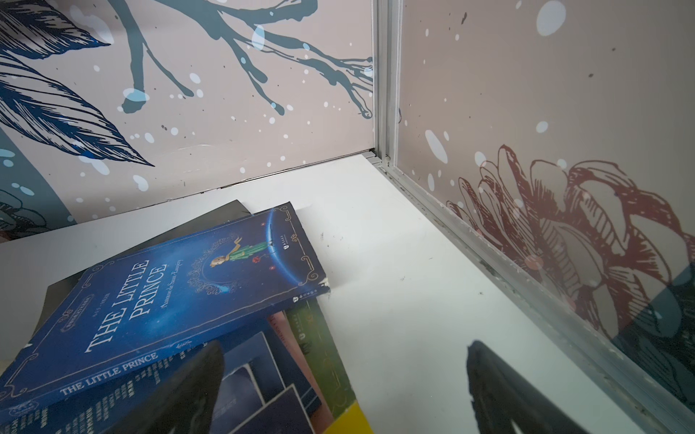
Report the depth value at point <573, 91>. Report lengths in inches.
Close to 8.0 in.

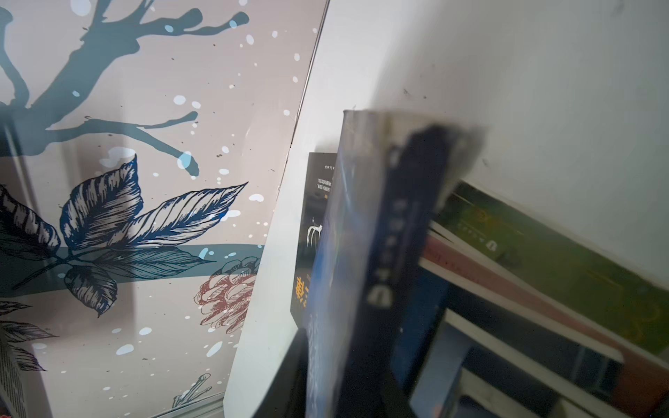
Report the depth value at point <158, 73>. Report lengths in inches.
Close to 12.0 in.

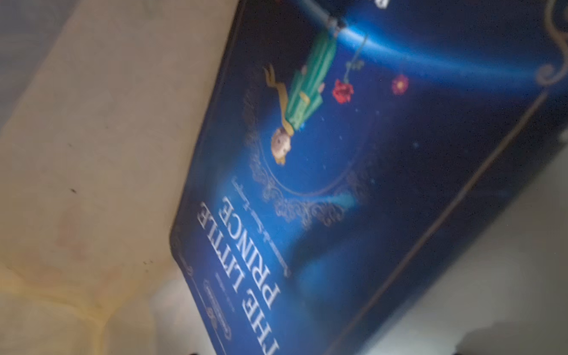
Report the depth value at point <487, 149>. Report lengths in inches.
Close to 2.6 in.

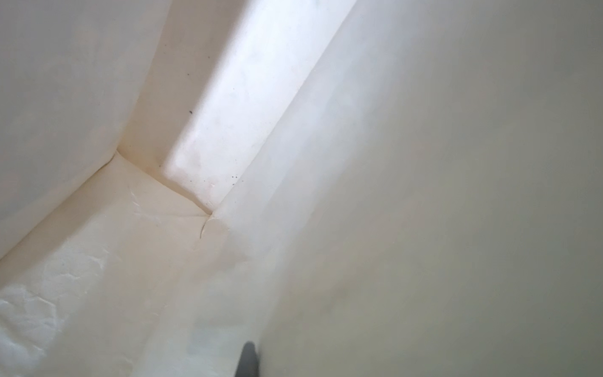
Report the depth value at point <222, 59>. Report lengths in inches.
Close to 7.7 in.

